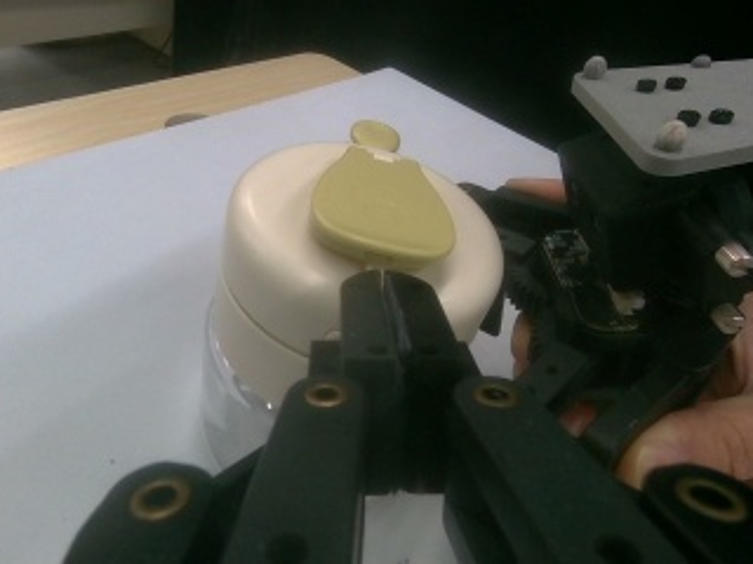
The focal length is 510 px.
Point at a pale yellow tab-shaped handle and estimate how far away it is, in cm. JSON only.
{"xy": [382, 222], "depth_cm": 10.2}
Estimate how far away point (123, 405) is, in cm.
20.8
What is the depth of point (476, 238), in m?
0.134
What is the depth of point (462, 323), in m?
0.107
